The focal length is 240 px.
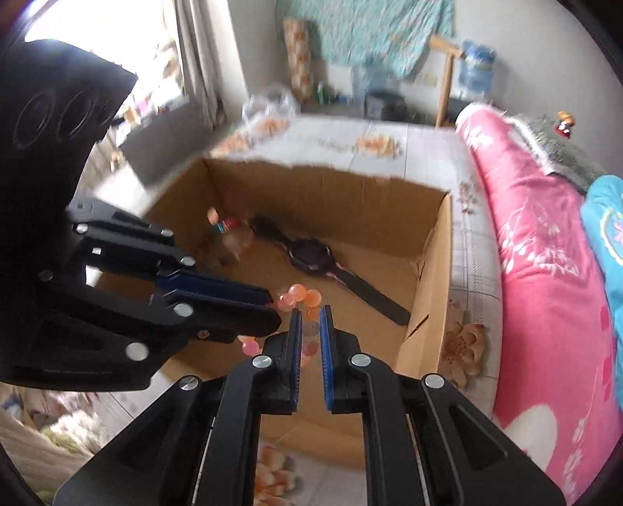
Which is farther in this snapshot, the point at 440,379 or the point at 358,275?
the point at 358,275

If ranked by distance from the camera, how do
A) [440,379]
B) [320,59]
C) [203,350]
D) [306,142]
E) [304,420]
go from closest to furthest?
1. [440,379]
2. [304,420]
3. [203,350]
4. [306,142]
5. [320,59]

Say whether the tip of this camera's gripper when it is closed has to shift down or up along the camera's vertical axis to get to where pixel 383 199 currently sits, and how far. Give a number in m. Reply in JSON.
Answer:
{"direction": "up", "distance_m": 0.094}

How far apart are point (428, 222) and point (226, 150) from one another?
0.468 m

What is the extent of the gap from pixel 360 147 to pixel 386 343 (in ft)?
1.270

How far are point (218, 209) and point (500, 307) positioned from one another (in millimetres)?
420

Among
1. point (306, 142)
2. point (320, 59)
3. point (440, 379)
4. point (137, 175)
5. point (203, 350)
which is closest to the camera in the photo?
point (440, 379)

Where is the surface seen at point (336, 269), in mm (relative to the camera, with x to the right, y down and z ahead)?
(33, 13, 277)

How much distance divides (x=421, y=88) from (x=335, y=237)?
6.154 ft

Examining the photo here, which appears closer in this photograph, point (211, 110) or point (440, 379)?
point (440, 379)

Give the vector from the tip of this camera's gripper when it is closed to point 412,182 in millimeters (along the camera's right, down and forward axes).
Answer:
(93, -104, 64)

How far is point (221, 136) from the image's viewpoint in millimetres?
1539

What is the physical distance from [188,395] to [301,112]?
6.241 ft

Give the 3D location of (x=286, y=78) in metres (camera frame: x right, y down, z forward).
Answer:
(-0.184, -1.560, 1.653)

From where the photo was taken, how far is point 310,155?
1.458 ft

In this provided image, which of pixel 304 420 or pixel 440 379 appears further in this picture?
pixel 304 420

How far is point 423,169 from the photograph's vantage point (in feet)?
1.244

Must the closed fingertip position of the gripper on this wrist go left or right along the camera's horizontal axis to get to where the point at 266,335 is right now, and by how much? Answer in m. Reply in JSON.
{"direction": "left", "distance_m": 0.022}

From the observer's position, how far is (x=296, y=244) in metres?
0.295

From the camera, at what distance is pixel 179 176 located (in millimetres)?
264

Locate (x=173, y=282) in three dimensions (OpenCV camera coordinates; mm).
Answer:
(-61, 11, 97)

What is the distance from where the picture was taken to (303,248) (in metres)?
0.290

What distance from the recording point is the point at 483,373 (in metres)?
0.178

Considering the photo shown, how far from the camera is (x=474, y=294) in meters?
0.228

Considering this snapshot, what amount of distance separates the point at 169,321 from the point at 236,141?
1.805 ft

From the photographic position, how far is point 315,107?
1.636 metres

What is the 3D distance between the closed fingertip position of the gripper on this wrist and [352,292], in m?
0.143
